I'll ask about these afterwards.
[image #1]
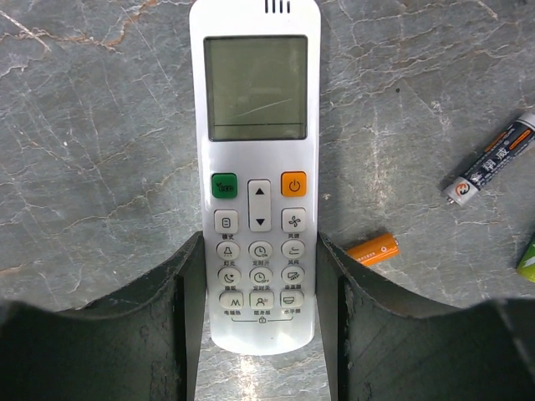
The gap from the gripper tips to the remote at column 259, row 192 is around 1.3 inches.
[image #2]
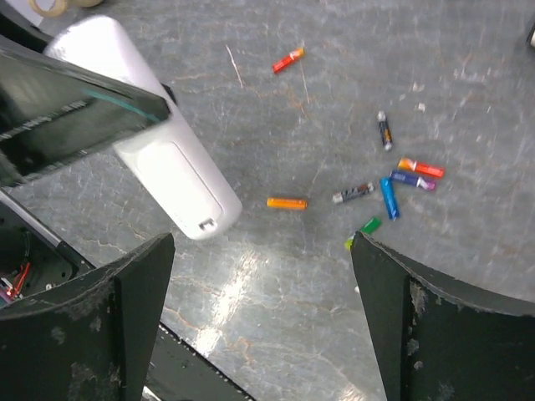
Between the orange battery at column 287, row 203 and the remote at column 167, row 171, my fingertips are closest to the remote.
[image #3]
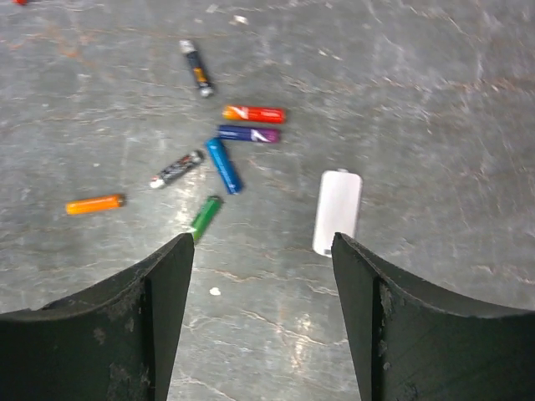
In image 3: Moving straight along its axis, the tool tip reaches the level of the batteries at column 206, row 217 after 2.5 inches.
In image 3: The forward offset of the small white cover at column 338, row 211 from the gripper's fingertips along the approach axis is 2.4 inches.
